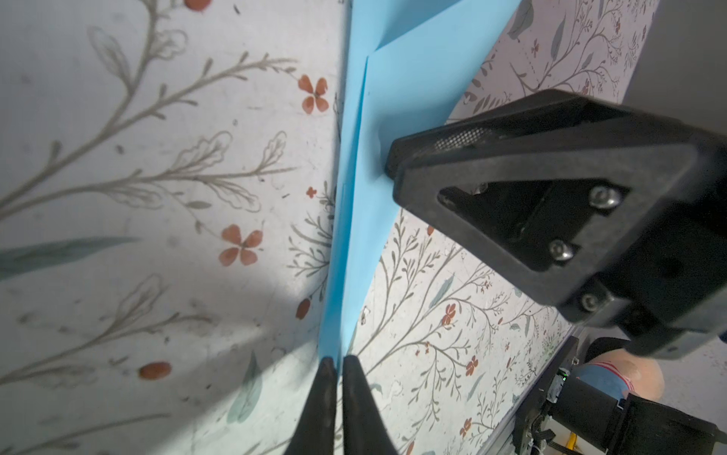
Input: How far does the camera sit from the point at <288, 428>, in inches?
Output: Close to 4.3 in.
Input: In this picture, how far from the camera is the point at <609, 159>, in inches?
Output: Maybe 2.8 in.
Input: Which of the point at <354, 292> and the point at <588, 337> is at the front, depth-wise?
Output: The point at <354, 292>.
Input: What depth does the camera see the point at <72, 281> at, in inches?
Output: I'd estimate 2.5 in.
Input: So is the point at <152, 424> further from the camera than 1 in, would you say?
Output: Yes.
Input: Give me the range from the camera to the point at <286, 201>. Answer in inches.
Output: Looks like 3.5 in.
